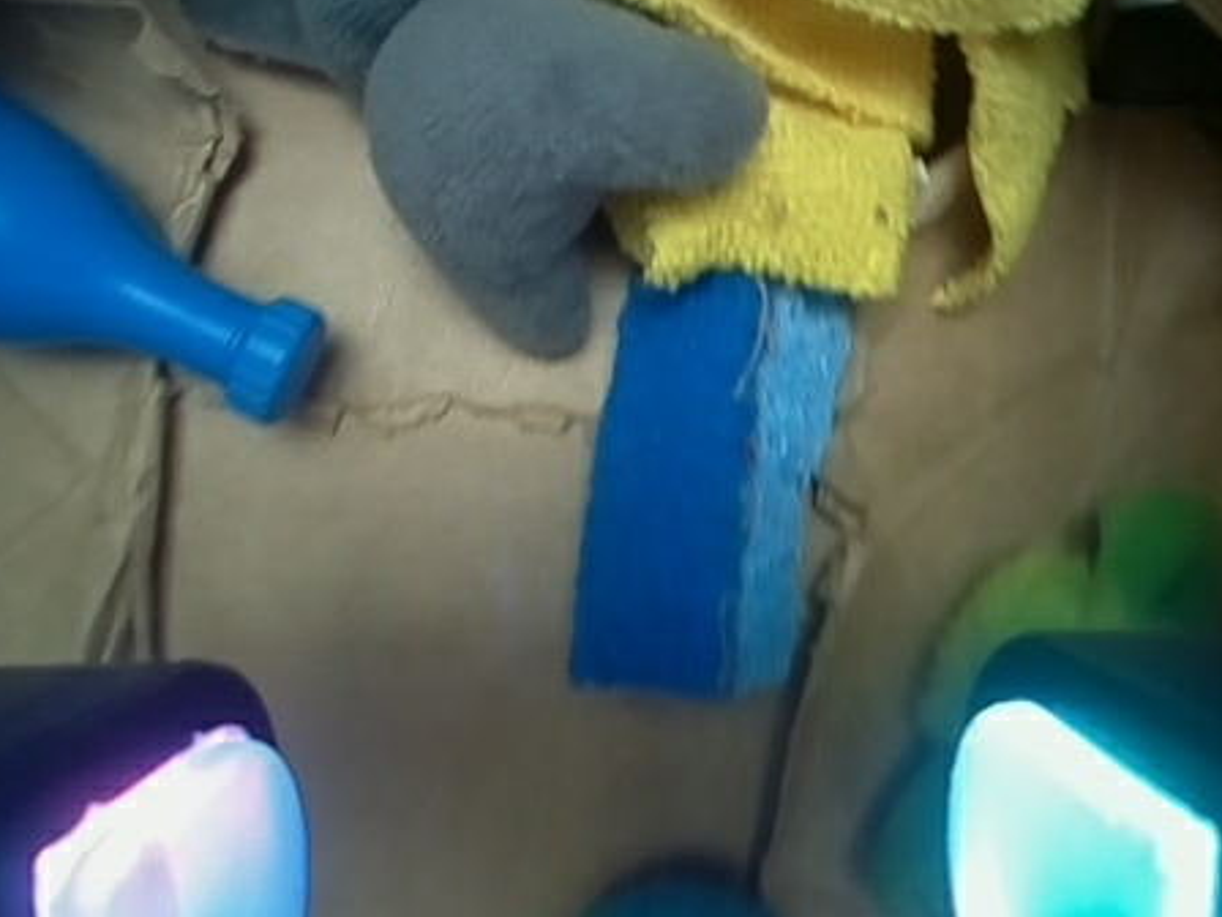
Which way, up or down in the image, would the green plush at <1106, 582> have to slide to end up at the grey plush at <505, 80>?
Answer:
up
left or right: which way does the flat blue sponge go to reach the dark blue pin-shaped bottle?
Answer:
left
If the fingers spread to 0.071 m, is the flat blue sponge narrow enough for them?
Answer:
yep
